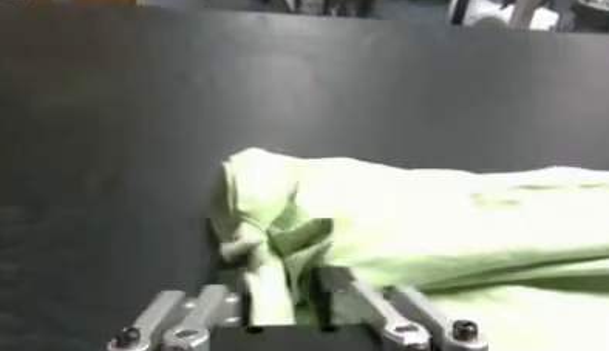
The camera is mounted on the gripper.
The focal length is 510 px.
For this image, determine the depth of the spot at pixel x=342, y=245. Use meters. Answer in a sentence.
Seen from the camera, the spot at pixel x=342, y=245 lies at a depth of 0.262 meters.

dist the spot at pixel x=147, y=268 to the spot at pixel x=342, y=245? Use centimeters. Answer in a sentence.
The vector from the spot at pixel x=147, y=268 to the spot at pixel x=342, y=245 has a length of 9.7 centimeters.

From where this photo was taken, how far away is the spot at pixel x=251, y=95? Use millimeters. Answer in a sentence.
The distance between the lens and the spot at pixel x=251, y=95 is 379 millimeters.

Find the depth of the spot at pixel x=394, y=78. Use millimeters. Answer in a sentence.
The spot at pixel x=394, y=78 lies at roughly 442 millimeters from the camera.

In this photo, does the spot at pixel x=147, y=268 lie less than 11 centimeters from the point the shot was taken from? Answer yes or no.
No.

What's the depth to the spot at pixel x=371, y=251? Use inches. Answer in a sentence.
Relative to the camera, the spot at pixel x=371, y=251 sits at a depth of 10.3 inches.

